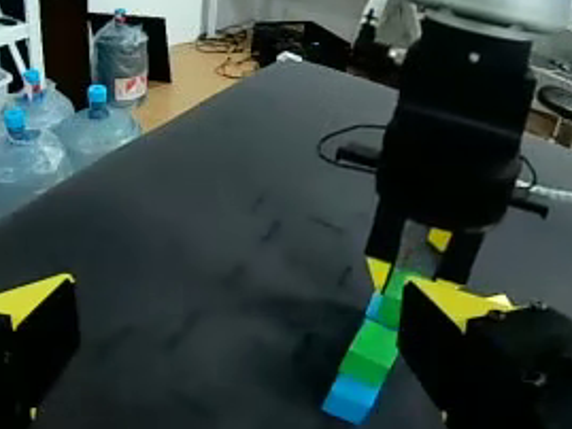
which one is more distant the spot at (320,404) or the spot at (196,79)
The spot at (196,79) is further away.
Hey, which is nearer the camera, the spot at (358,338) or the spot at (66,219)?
the spot at (358,338)
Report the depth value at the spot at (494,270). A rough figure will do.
Looks like 428 millimetres.
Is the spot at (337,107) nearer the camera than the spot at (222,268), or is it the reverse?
The spot at (222,268) is closest.
